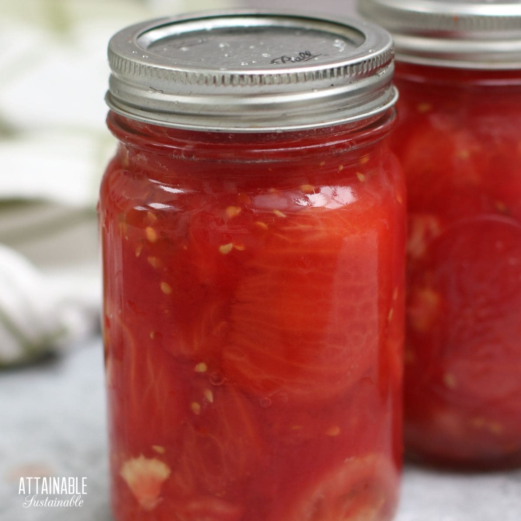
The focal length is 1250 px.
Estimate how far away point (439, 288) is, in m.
0.377
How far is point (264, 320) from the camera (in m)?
0.324
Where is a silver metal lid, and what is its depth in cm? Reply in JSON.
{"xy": [252, 72], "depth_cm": 30.3}
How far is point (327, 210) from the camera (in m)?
0.321
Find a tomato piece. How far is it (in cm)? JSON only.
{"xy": [305, 310], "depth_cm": 32.5}
